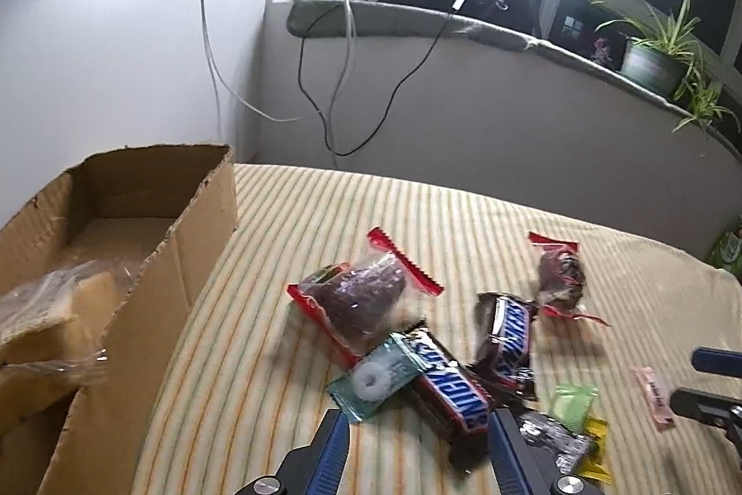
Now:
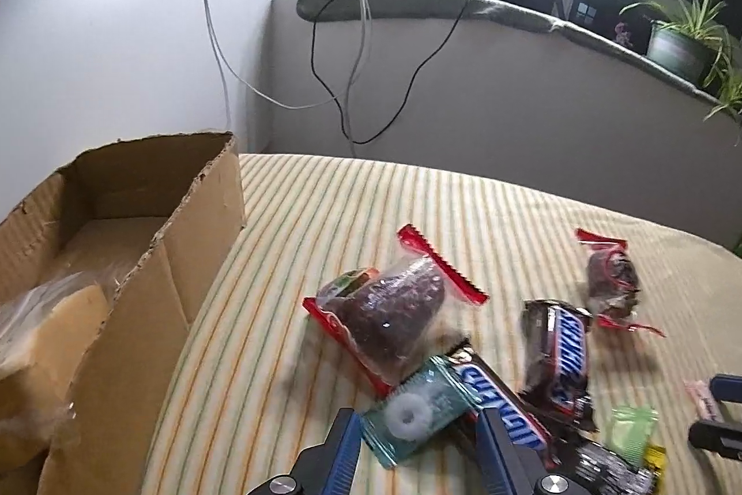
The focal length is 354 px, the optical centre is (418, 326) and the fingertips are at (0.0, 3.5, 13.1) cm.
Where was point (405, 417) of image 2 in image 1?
[369, 381]
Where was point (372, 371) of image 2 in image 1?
[343, 345]
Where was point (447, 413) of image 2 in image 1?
[403, 377]
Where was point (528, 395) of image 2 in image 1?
[474, 367]
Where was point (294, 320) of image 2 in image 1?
[279, 306]
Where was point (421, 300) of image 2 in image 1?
[383, 287]
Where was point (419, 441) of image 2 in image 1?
[379, 401]
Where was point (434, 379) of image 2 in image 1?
[392, 350]
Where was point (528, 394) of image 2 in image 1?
[474, 367]
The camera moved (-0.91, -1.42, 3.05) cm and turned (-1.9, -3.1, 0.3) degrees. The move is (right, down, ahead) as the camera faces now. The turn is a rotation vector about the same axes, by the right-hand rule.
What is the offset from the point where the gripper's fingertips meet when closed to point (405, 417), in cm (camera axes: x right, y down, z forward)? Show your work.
Match in image 1: (369, 381)
Lens distortion: small
With the camera's turn undone = (369, 381) rotated by (1.9, 3.1, -0.3) degrees = (389, 369)
Parallax in y = 369 - 417 = -48 px
Pixels from centre = 369 - 326 = 43 px
Depth = (focal length * move down - pixels from centre * move ahead) / parallax = (354 * (-1.42) - 43 * 3.05) / (-48) = (-502.68 - 131.15) / (-48) = -633.83 / (-48) = 13.2 cm
Right of the camera = (x - centre x) * depth / focal length = (405 - 418) * 13.2 / 354 = -0.5 cm
Down from the camera = (y - centre y) * depth / focal length = (417 - 326) * 13.2 / 354 = 3.4 cm
From the fingertips = (right, down, depth) - fingertips = (-0.5, 3.4, 13.2) - (0.0, 3.5, 13.1) = (-0.5, -0.1, 0.1) cm
Between the fingers? yes
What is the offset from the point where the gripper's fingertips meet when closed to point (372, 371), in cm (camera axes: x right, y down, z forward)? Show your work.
Match in image 1: (343, 345)
Lens distortion: small
With the camera's turn undone = (343, 345) rotated by (1.9, 3.1, -0.3) degrees = (363, 333)
Parallax in y = 333 - 371 = -38 px
Pixels from centre = 333 - 326 = 7 px
Depth = (focal length * move down - pixels from centre * move ahead) / parallax = (354 * (-1.42) - 7 * 3.05) / (-38) = (-502.68 - 21.35) / (-38) = -524.03 / (-38) = 13.8 cm
Right of the camera = (x - centre x) * depth / focal length = (372 - 418) * 13.8 / 354 = -1.8 cm
Down from the camera = (y - centre y) * depth / focal length = (371 - 326) * 13.8 / 354 = 1.8 cm
From the fingertips = (right, down, depth) - fingertips = (-1.8, 1.8, 13.8) - (0.0, 3.5, 13.1) = (-1.8, -1.7, 0.7) cm
Between the fingers? maybe
